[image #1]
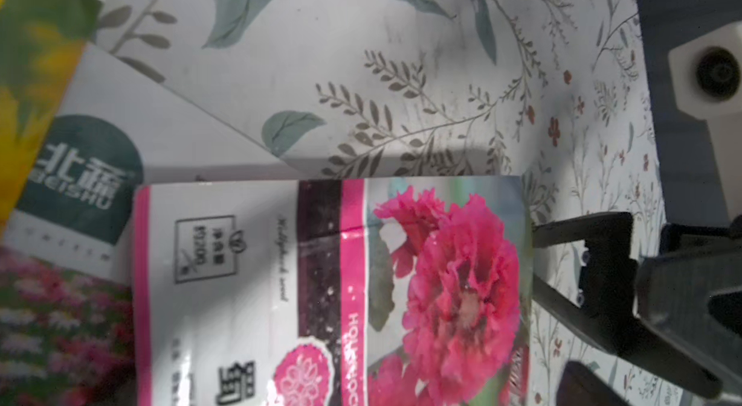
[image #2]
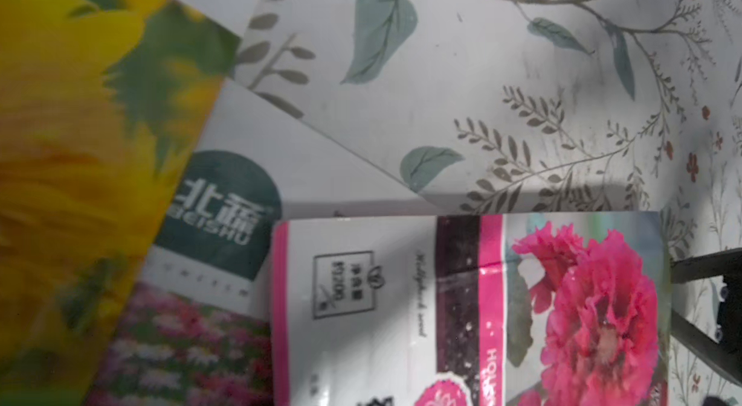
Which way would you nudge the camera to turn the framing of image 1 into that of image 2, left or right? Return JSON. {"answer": "left"}
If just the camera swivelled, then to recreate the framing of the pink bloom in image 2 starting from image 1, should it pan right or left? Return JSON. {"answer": "left"}
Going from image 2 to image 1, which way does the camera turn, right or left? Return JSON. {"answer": "right"}
